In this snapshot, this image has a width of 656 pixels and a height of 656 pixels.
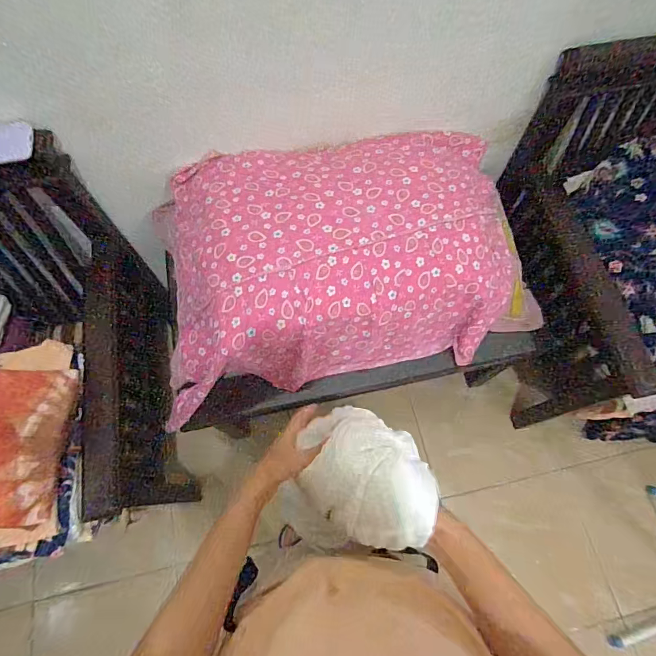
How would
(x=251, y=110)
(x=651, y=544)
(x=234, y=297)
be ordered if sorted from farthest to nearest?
1. (x=651, y=544)
2. (x=251, y=110)
3. (x=234, y=297)

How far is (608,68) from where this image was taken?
35.77 inches

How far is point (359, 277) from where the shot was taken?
76.1cm

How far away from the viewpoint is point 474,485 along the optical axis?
4.309 ft

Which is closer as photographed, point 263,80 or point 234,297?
point 234,297

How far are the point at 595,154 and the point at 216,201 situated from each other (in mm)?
892

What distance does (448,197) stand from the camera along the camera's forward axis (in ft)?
2.73

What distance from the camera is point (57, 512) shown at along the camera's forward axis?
2.268 ft

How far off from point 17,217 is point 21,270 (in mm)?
131

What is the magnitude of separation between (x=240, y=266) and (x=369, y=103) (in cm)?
64.8

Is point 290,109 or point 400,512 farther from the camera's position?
point 290,109

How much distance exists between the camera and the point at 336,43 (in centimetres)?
101.2

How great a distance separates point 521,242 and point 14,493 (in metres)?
1.23

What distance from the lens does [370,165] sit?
0.84m

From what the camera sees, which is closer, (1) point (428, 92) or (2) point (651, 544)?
(1) point (428, 92)

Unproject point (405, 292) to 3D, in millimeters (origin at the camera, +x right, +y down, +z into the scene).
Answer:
(148, -68, 782)

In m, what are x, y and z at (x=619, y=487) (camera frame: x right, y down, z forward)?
(0.906, 0.497, 1.276)

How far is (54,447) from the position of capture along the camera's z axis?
69.6cm

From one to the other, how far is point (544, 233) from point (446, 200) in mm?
412

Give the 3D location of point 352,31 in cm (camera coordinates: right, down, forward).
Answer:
(5.9, -71.7, 99.4)

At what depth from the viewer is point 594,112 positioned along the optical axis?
945 millimetres

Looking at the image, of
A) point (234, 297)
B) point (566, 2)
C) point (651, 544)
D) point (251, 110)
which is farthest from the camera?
point (651, 544)

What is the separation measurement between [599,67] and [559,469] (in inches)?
41.55
